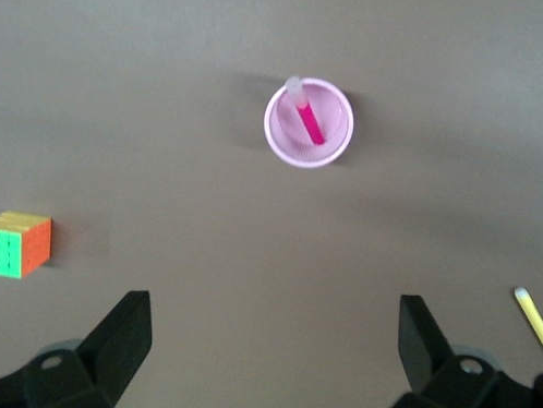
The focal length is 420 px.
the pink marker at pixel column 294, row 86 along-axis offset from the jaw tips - 10.0 in
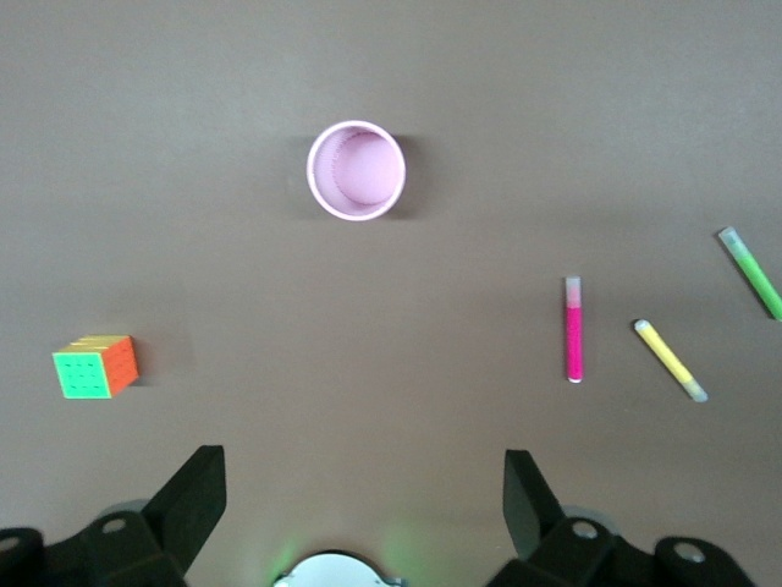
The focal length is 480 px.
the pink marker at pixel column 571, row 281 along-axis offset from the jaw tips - 15.2 in
